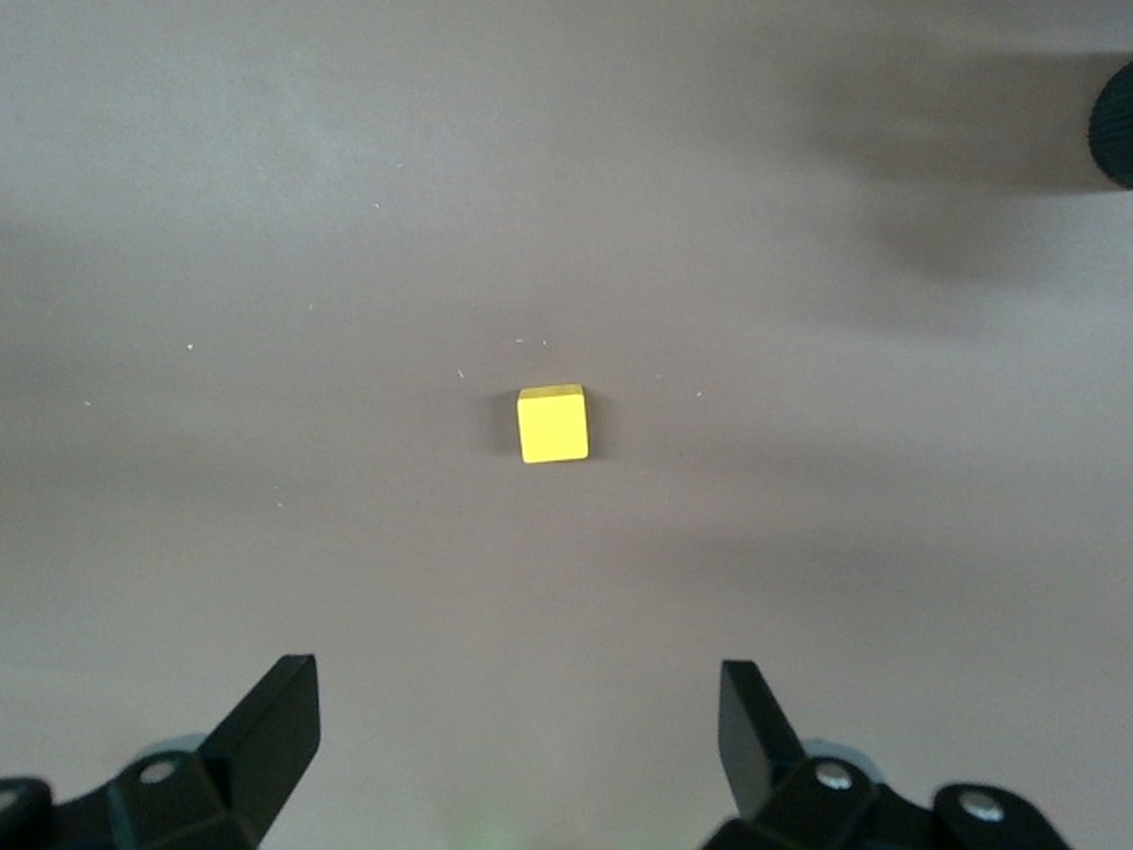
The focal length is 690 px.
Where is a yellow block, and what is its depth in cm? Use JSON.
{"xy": [553, 411], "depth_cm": 50.6}
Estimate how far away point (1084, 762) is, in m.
0.628
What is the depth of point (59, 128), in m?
0.510
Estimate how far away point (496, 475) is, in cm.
57.1
